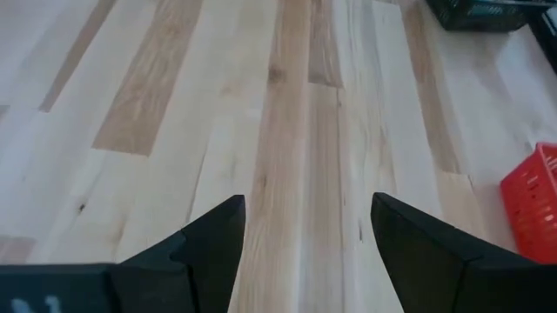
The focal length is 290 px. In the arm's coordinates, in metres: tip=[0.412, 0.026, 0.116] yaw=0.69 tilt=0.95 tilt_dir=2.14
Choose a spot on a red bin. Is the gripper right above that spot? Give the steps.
Red bin: pixel (528, 187)
Where the gripper would land: (268, 272)
Error right in the picture ≈ 0.226 m
Error up in the picture ≈ 0.073 m
Picture right, in the arm's axes = (cos(yaw), sin(yaw)) = (cos(0.69), sin(0.69)) = (0.771, 0.637)
Picture up, in the arm's axes = (-sin(yaw), cos(yaw)) = (-0.637, 0.771)
Move = error right * picture right + error up * picture up = 0.226 * (0.771, 0.637) + 0.073 * (-0.637, 0.771) = (0.128, 0.200) m
Target = tip + move = (0.412, 0.026) + (0.128, 0.200) = (0.540, 0.226) m
Length of the move = sqrt(0.128^2 + 0.200^2) = 0.237 m
Lined up (within 0.02 m)? 0.237 >= 0.02, so no
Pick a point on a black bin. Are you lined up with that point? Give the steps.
Black bin: pixel (473, 16)
Where the gripper would land: (268, 272)
Error right in the picture ≈ 0.268 m
Error up in the picture ≈ 0.335 m
Picture right, in the arm's axes = (cos(yaw), sin(yaw)) = (cos(0.69), sin(0.69)) = (0.771, 0.637)
Picture up, in the arm's axes = (-sin(yaw), cos(yaw)) = (-0.637, 0.771)
Move = error right * picture right + error up * picture up = 0.268 * (0.771, 0.637) + 0.335 * (-0.637, 0.771) = (-0.007, 0.429) m
Target = tip + move = (0.412, 0.026) + (-0.007, 0.429) = (0.405, 0.455) m
Length of the move = sqrt((-0.007)^2 + 0.429^2) = 0.429 m
Lined up (within 0.02 m)? 0.429 >= 0.02, so no
